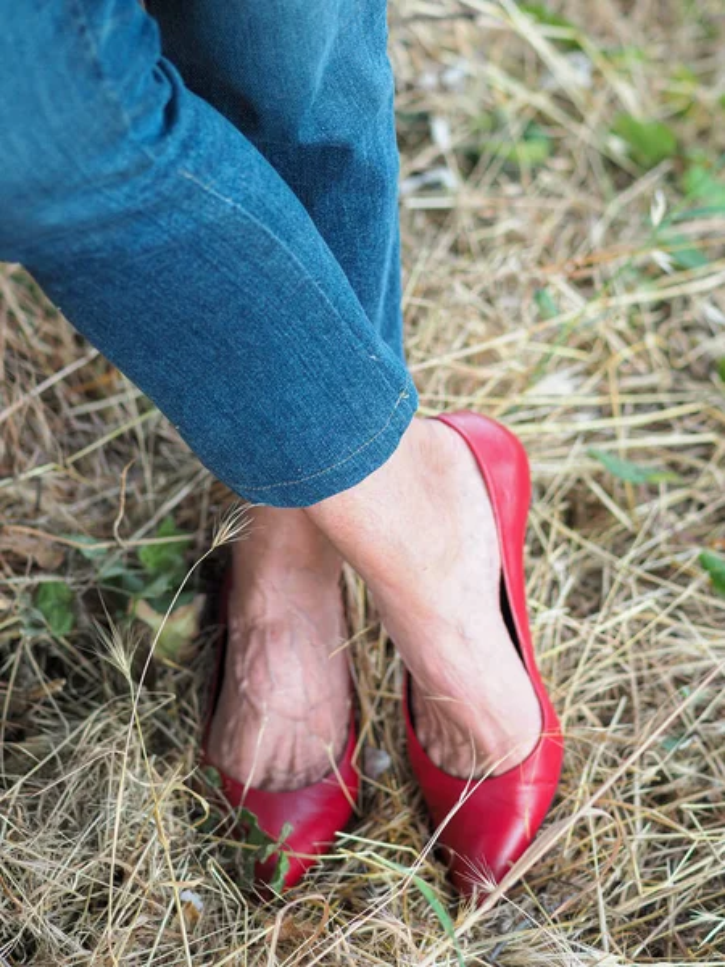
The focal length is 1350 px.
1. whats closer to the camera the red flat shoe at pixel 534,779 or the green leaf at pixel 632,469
The red flat shoe.
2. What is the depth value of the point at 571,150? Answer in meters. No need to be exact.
Around 1.02 m.
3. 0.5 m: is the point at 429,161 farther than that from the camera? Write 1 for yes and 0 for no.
1
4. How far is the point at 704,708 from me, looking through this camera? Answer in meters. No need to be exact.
Around 0.72 m.
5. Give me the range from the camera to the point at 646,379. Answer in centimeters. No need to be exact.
Around 87 cm.
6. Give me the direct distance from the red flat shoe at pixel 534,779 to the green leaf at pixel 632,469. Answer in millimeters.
Around 218 mm.
